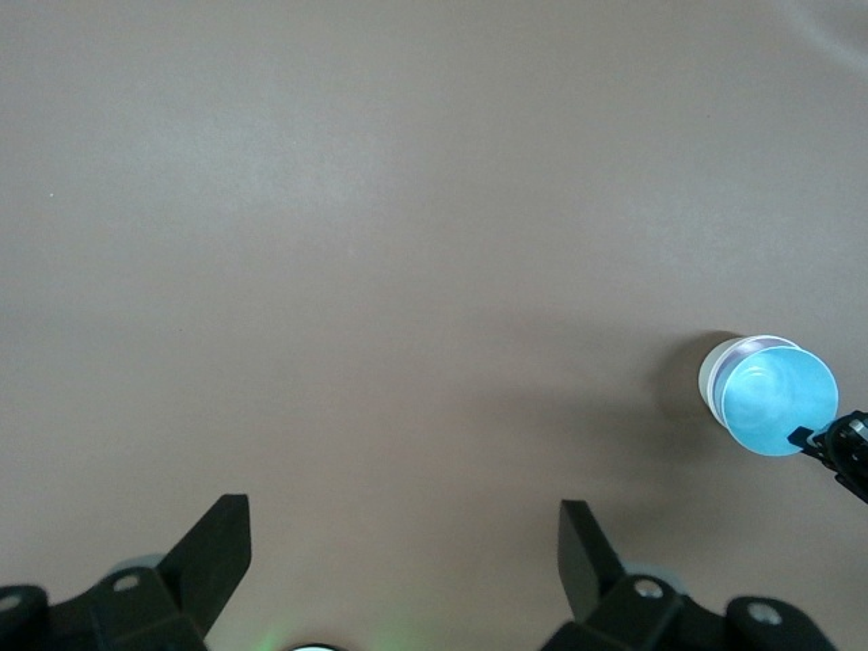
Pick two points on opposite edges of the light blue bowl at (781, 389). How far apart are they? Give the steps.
Actual size ≈ 12.2 cm
Edges: (735, 438), (820, 360)
Size in the image = √((820 - 735)² + (438 - 360)²) = 115 px
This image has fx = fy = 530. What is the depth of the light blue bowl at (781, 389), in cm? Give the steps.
Depth = focal length · actual size / size in the image = 530 · 12.2 / 115 = 56.2 cm
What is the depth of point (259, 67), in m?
0.58
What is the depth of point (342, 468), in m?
0.66
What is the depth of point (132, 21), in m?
0.57
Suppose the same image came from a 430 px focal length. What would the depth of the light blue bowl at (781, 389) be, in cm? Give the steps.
Depth = focal length · actual size / size in the image = 430 · 12.2 / 115 = 45.6 cm
